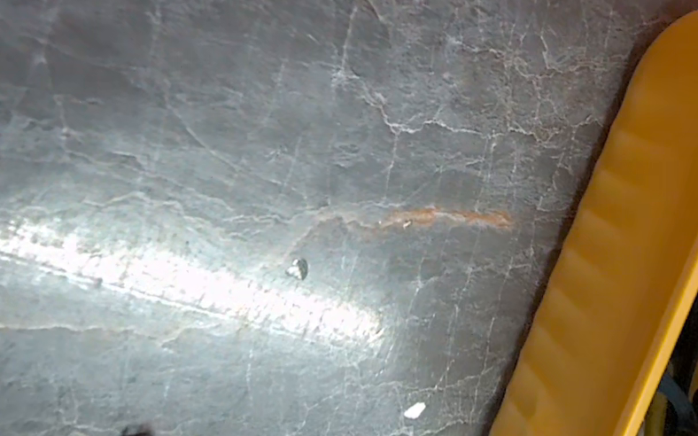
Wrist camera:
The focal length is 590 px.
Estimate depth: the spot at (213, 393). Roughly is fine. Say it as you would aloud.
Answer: Twenty centimetres.
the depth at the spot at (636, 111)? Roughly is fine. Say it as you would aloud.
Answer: Twenty centimetres.
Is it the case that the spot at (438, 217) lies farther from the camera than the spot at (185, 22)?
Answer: Yes.
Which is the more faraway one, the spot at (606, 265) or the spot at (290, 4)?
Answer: The spot at (606, 265).
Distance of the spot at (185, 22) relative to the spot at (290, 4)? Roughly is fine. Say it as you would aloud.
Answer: Three centimetres.
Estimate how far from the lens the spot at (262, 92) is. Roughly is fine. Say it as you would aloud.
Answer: Seventeen centimetres.
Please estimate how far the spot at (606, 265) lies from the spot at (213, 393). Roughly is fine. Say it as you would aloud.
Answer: Thirteen centimetres.
